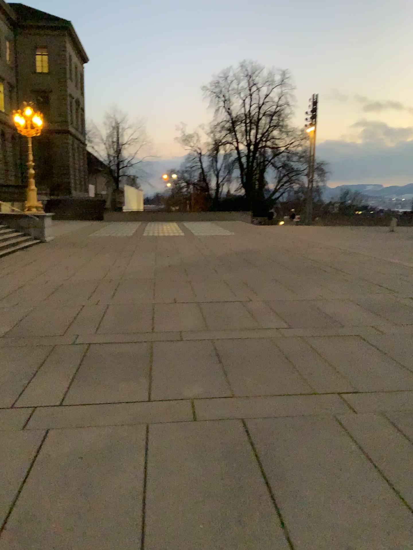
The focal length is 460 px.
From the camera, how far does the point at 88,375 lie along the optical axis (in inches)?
176

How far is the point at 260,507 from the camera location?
2.55 meters

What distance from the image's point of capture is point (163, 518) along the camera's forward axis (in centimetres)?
244

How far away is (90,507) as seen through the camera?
255cm

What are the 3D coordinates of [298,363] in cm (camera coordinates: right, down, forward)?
(99, 99, 483)

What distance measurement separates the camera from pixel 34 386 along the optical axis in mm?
4211

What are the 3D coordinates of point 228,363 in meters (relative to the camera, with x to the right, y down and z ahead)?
(0.24, 1.00, 4.86)

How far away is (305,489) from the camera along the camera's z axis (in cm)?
271

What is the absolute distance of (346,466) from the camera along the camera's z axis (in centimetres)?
295

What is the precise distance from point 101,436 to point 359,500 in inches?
70.6

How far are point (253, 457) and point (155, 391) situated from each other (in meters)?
1.35

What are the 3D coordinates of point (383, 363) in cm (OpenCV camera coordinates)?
(186, 99, 479)

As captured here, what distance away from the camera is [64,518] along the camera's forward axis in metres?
2.46

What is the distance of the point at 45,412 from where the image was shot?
3.70 m

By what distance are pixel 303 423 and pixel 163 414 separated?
1102 millimetres
